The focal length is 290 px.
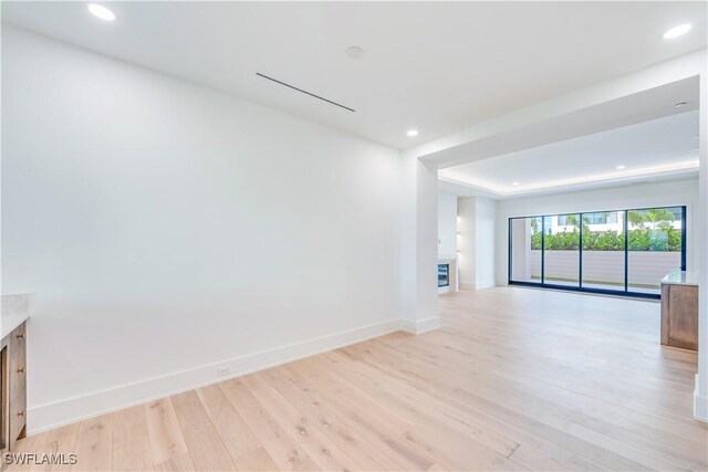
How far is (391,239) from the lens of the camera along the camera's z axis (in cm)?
442

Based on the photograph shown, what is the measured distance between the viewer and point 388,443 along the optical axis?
1.95 m

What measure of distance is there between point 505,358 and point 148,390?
355 cm

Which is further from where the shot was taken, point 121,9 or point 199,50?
point 199,50

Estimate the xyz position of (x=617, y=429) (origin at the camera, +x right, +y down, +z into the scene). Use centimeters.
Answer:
(187, 137, 208)

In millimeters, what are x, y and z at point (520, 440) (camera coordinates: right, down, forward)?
(1121, 1378, 1978)

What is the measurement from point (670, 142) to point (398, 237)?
4.42 m

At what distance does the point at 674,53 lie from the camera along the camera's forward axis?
2275mm

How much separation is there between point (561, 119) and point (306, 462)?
146 inches

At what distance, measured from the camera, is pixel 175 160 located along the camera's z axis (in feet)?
8.58

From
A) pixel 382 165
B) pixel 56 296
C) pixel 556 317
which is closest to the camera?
pixel 56 296

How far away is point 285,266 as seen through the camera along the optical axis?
10.8 ft

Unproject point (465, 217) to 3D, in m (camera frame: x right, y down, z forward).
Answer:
(3.30, -0.56, 8.72)

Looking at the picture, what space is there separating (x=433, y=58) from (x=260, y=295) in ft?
8.93

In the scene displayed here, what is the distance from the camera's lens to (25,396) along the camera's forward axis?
202 centimetres

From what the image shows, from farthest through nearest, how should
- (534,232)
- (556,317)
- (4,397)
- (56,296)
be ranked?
(534,232)
(556,317)
(56,296)
(4,397)

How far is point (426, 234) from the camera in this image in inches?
175

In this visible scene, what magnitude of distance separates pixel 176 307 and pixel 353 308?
209cm

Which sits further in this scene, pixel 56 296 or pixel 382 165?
pixel 382 165

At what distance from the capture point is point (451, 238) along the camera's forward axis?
326 inches

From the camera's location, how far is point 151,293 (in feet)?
8.18

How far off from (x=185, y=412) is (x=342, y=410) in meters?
1.23
